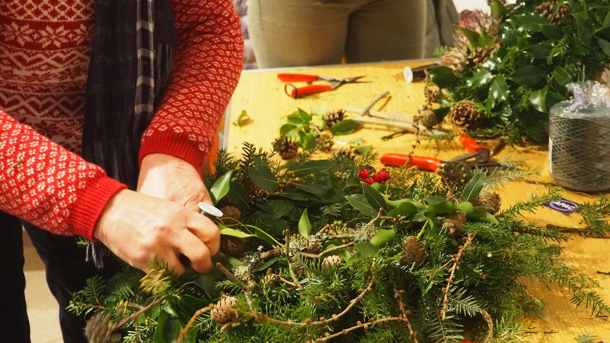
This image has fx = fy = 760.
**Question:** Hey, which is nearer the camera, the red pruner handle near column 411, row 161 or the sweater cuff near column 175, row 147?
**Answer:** the sweater cuff

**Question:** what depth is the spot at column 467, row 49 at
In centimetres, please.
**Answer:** roughly 141.8 centimetres

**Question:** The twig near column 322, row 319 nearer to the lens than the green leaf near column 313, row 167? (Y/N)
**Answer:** Y

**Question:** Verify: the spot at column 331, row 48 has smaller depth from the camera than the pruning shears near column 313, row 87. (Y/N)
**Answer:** N

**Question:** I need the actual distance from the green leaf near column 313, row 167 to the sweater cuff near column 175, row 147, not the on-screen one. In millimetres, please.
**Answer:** roughly 198 millimetres

